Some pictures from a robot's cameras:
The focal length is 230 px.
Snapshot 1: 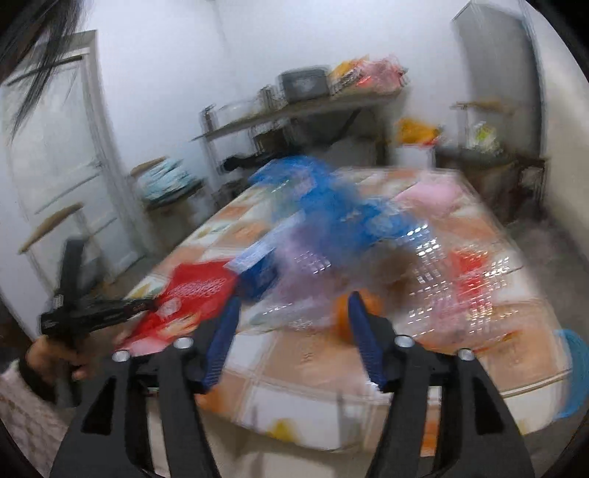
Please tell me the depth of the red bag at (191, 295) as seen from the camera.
27cm
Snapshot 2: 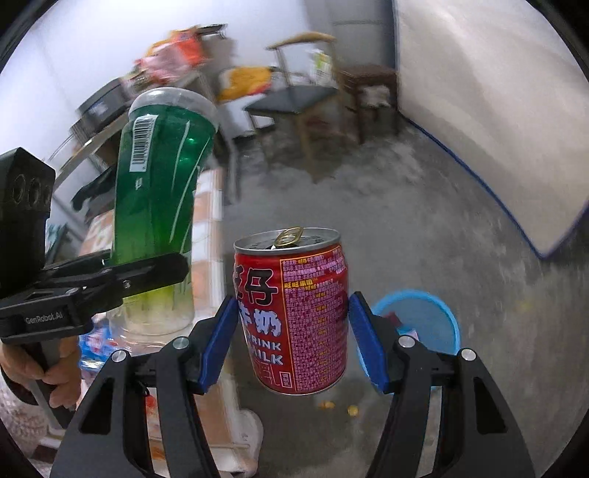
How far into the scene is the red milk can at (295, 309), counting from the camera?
10cm
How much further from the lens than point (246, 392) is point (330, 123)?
67cm
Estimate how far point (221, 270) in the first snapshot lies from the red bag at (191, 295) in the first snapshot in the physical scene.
6cm
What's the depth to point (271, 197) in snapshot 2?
113cm
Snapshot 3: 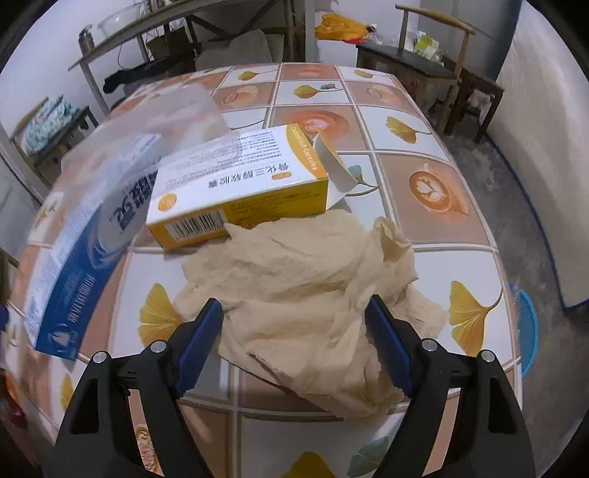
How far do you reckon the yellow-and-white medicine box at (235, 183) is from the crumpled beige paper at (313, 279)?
7cm
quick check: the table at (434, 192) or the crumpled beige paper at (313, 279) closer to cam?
the crumpled beige paper
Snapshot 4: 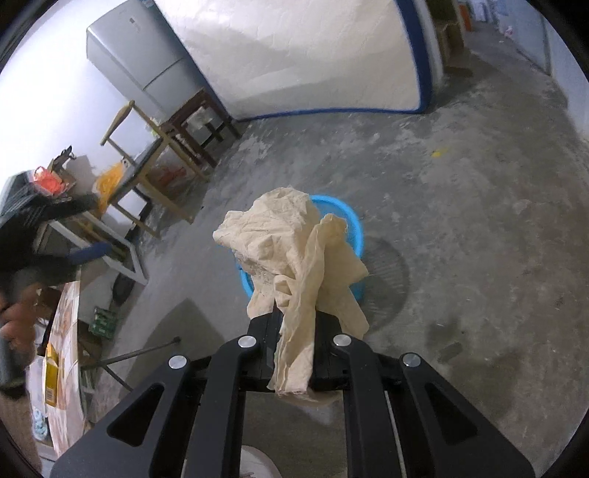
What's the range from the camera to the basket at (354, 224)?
37cm
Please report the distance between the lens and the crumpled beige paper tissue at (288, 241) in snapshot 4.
11cm
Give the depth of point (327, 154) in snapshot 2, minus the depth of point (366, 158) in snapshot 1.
-23cm
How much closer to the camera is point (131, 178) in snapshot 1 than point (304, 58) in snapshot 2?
34cm
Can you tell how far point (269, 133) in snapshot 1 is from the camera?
180cm
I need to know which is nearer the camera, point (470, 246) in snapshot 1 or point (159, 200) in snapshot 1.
point (470, 246) in snapshot 1
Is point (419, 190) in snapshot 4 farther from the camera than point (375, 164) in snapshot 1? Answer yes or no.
no
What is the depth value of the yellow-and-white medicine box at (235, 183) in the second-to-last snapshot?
13cm
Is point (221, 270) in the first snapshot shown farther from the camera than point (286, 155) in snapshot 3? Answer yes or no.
yes
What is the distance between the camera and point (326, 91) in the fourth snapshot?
91cm
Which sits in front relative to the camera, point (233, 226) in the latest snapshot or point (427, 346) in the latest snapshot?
point (233, 226) in the latest snapshot
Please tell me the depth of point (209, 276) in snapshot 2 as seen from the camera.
34cm
